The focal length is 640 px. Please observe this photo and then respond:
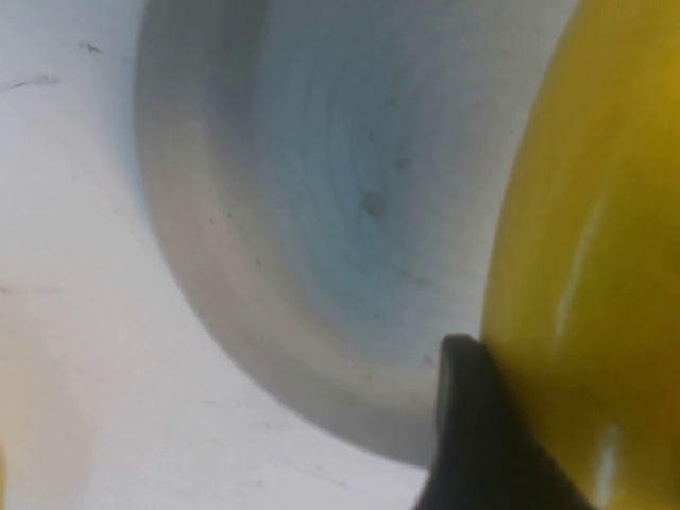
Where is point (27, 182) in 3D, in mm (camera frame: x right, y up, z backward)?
(-100, 28, -209)

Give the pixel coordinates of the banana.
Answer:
[584,267]

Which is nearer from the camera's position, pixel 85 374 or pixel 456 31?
pixel 456 31

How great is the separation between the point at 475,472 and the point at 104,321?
17.3 cm

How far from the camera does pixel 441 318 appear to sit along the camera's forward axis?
0.674 feet

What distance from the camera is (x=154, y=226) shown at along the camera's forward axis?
0.209m

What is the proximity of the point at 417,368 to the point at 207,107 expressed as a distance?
10.6cm

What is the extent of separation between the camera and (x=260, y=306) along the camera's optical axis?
0.215 m

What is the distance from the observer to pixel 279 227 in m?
0.204

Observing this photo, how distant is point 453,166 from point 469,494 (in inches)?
5.26

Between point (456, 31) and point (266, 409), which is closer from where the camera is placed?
point (456, 31)

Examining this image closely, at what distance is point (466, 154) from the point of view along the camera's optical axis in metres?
0.188

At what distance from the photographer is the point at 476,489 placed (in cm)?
7.0

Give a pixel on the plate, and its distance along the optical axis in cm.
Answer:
[320,191], 19.8 cm

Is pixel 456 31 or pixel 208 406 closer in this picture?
pixel 456 31

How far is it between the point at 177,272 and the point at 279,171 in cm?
4.9

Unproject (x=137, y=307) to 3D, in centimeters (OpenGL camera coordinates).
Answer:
(-6.8, -1.3, -21.9)

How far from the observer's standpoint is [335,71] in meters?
0.187

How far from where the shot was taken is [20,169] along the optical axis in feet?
0.685
